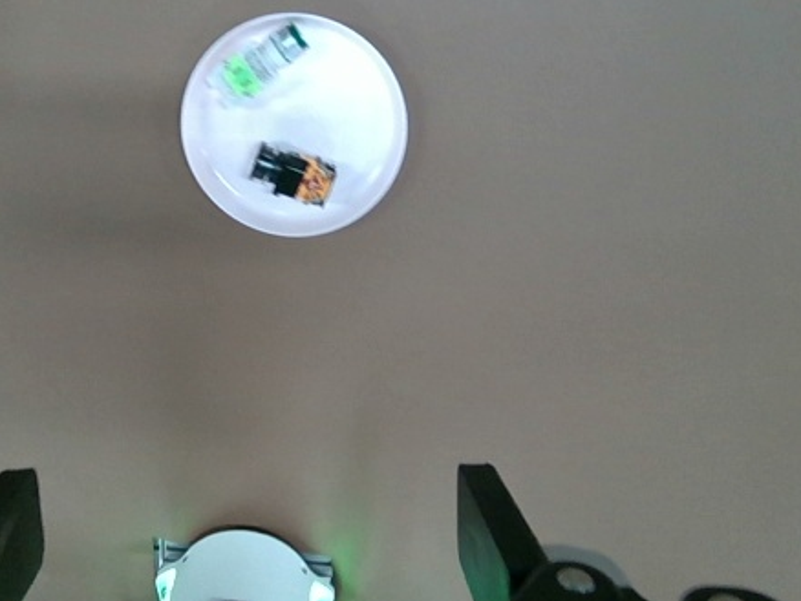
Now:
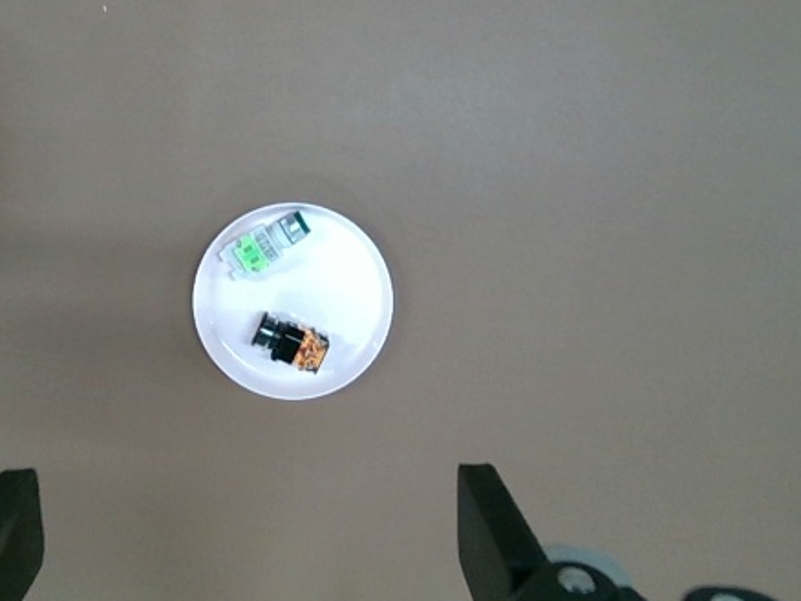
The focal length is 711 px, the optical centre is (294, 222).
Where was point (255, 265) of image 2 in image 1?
[247, 90]
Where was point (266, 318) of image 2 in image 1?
[264, 149]
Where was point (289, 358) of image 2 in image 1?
[292, 192]
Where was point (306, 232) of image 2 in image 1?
[303, 48]
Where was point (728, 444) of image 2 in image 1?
[786, 267]
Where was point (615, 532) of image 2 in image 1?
[652, 362]
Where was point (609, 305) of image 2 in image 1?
[658, 116]
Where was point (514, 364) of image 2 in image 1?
[545, 188]
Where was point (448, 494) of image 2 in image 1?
[472, 328]
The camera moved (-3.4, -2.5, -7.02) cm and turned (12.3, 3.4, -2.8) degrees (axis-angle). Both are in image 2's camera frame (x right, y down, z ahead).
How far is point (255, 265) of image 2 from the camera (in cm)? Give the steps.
Match in image 1: (247, 90)
Lens distortion: small
With the camera's turn undone = (247, 90) rotated by (-12.3, -3.4, 2.8) degrees = (208, 241)
Shift in x = 208 − 255 = -47 px
Pixels from centre = 208 − 294 = -86 px
Depth = (focal length × move right − pixels from centre × move ahead) ÷ shift = (711 × (-3.4) − (-86) × (-7.02)) ÷ (-47) = (-2417.4 − 603.72) ÷ (-47) = -3021.12 ÷ (-47) = 64.3 cm
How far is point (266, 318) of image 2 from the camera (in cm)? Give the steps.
Match in image 1: (264, 149)
Lens distortion: small
With the camera's turn undone = (264, 149) rotated by (-12.3, -3.4, 2.8) degrees = (221, 300)
Shift in x = 221 − 266 = -45 px
Pixels from centre = 221 − 294 = -73 px
Depth = (focal length × move right − pixels from centre × move ahead) ÷ shift = (711 × (-3.4) − (-73) × (-7.02)) ÷ (-45) = (-2417.4 − 512.46) ÷ (-45) = -2929.86 ÷ (-45) = 65.1 cm
